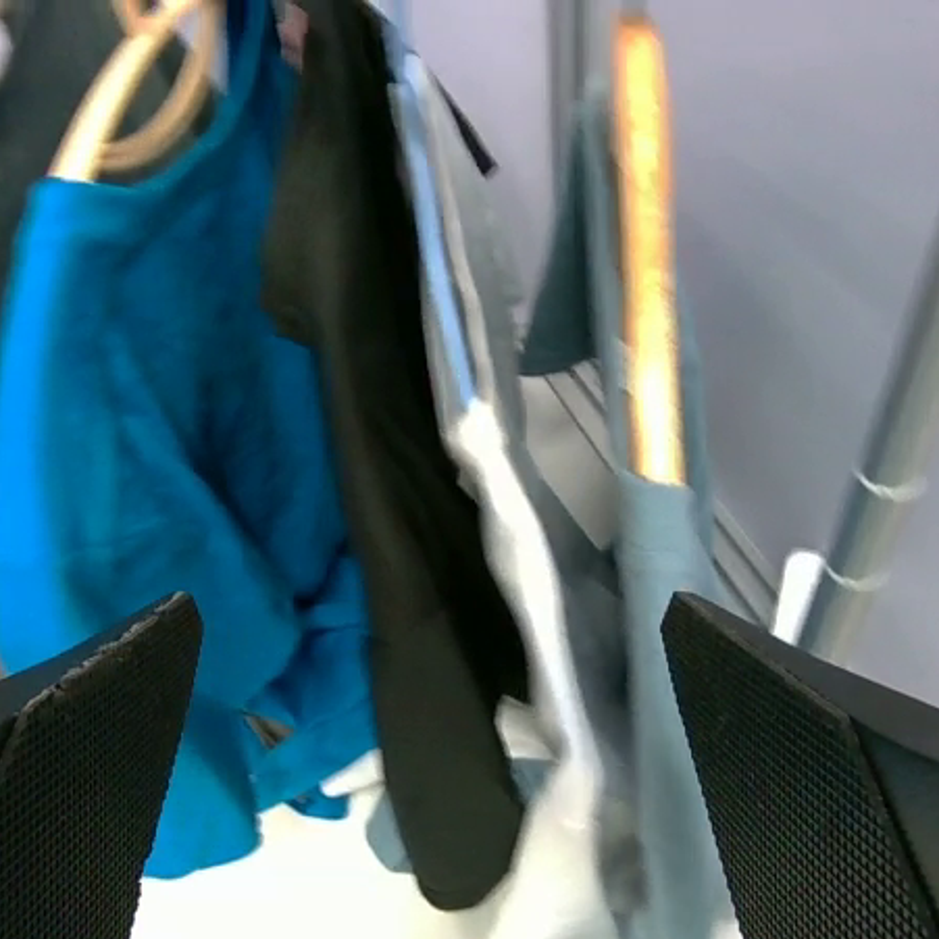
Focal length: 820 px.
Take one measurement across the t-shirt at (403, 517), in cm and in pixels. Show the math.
Real span ~ 30.7 cm
Edge pixels: (301, 66), (488, 890)
Span in the image = sqrt((488 - 301)**2 + (890 - 66)**2) = 845 px
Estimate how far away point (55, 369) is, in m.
0.271
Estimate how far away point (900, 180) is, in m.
0.398
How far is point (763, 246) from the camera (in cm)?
52.0
